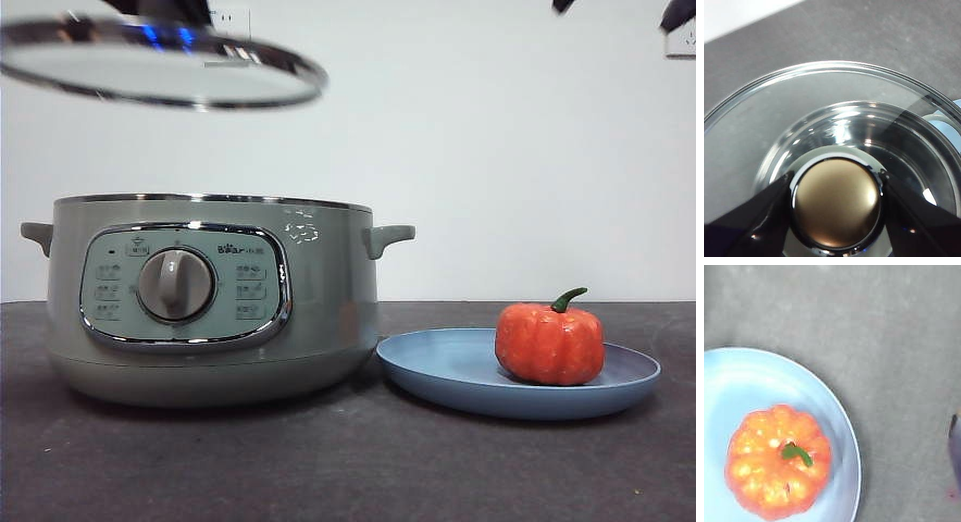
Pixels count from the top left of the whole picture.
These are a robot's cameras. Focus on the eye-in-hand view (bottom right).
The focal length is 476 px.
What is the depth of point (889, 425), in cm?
40.6
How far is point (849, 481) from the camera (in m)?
0.368
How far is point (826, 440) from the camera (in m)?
0.350
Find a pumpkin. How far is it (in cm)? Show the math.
Pixel: (778, 460)
Opposite edges: (752, 513), (803, 412)
Apparent span = sqrt((803 - 752)^2 + (513 - 412)^2) = 113 px
True span: about 7.9 cm
Distance from the camera = focal length * true span / apparent span = 476 * 7.9 / 113 = 33.3 cm
